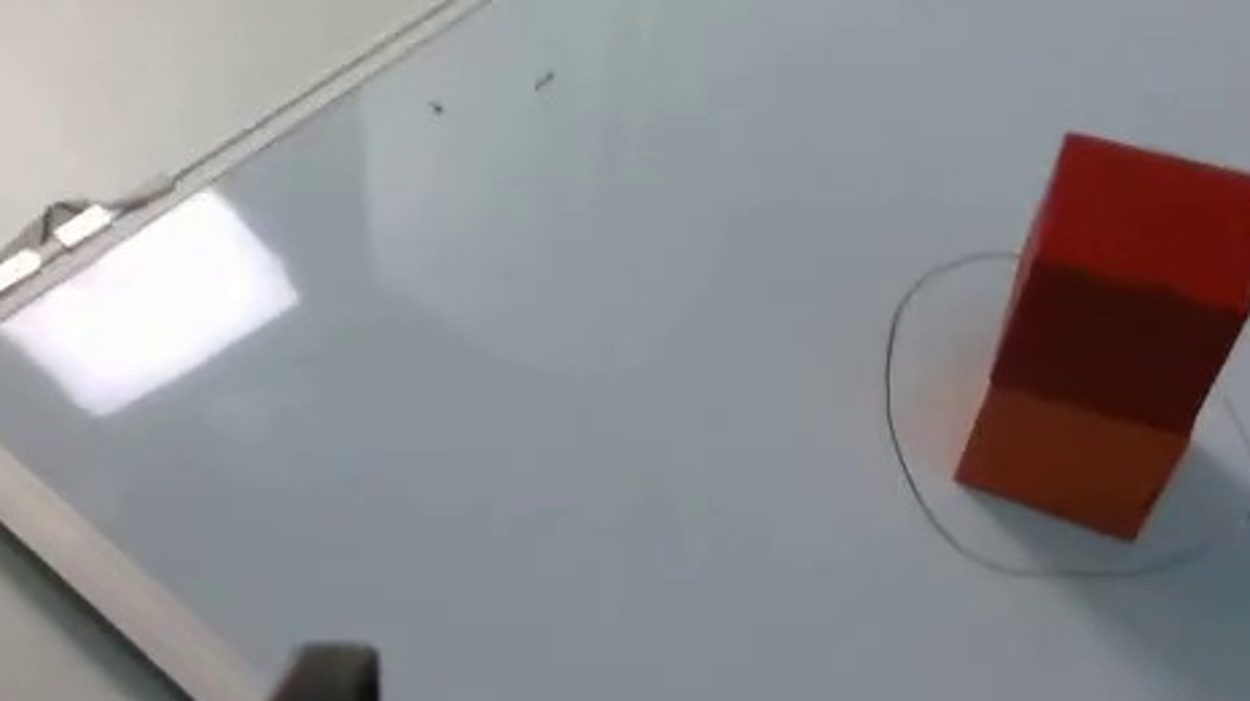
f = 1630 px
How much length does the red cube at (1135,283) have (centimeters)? 10.5 centimeters.
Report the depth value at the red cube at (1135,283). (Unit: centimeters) 38.8 centimeters.
